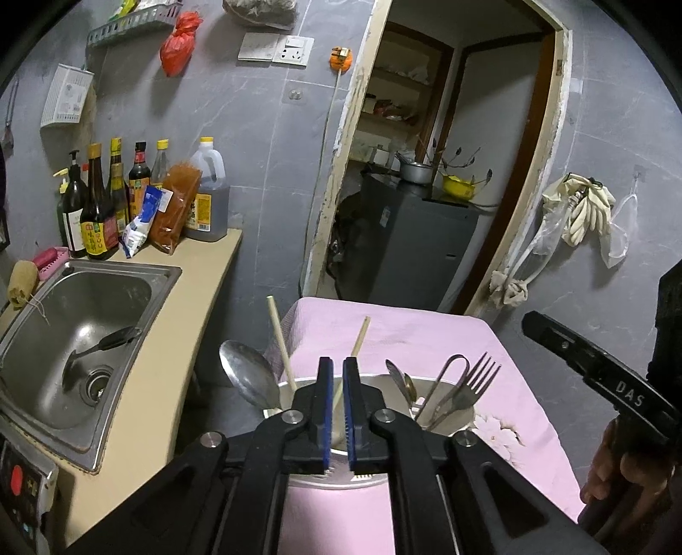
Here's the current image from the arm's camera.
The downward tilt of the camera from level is 30°.
